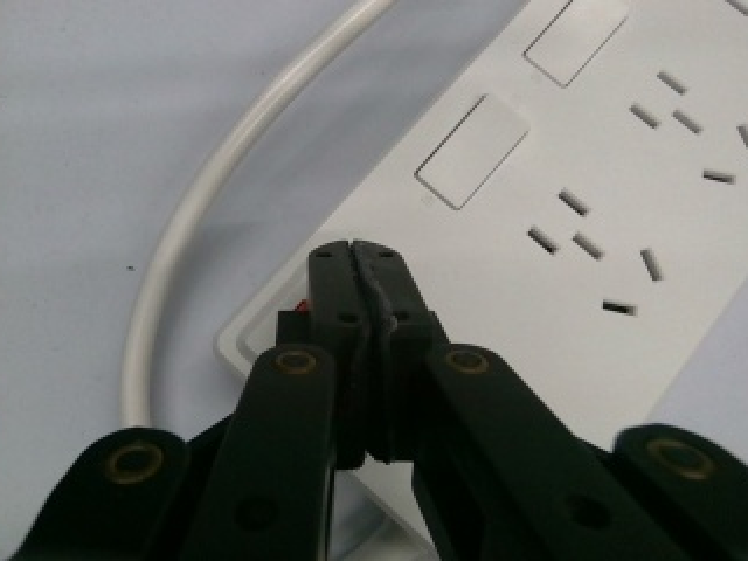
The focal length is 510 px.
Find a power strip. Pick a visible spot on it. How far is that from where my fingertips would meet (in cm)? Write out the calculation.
Where the fingertips would meet: at (360, 289), depth ≈ 11.2 cm
Power strip: at (583, 197), depth ≈ 12.2 cm
Forward = object depth - fingertip depth = 12.2 - 11.2 = 1.0 cm
Right of the fingertips ≈ 5.5 cm
Down from the fingertips ≈ -2.2 cm
Straight-line distance = √(forward² + right² + down²) = √(1.0² + 5.5² + (-2.2)²) = 6.0 cm
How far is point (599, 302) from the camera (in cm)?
11.8
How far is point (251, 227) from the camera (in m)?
0.144
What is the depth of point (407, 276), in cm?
9.0
